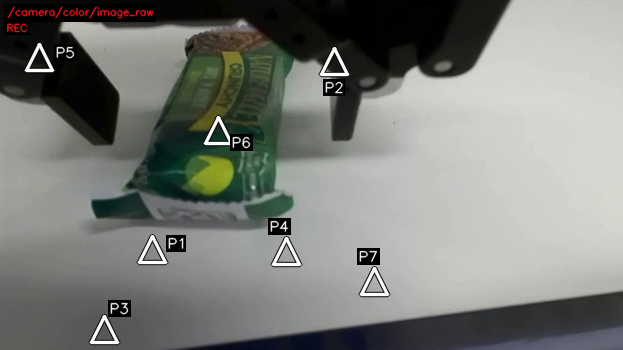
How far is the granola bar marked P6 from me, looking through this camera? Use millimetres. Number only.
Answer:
143
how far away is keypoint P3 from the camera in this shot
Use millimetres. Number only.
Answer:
118
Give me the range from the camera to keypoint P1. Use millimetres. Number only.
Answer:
137
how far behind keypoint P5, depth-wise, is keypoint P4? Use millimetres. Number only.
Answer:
43
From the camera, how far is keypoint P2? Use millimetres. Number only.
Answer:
103
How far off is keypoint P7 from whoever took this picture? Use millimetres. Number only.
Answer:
129
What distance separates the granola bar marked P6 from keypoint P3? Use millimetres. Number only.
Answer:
66
